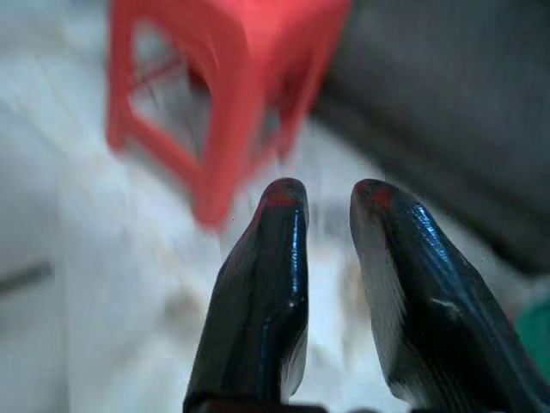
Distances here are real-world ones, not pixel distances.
[request] Length of the straight line joining point (273, 169) and point (172, 274)? No need to be exact.
[reply] 41 cm
[request] Length of the straight line joining point (520, 176) and point (169, 336)? No need to be exact.
[reply] 101 cm
[request] Length of the straight line joining point (76, 87) and point (143, 218)? No need to be exact.
[reply] 43 cm
[request] Point (171, 184) is how far from the camera? No need to be exact.
[reply] 88 cm
[request] Can you tell how far point (172, 274) is from the camera? No need to be exact.
[reply] 78 cm
[request] In this picture, how far from the camera is point (520, 176)? No need to be exact.
[reply] 97 cm
[request] Need depth of point (169, 336) from the camera. No need to be exact.
[reply] 72 cm
[request] Please report the distance between the lens and point (76, 87). No need to be exact.
[reply] 93 cm
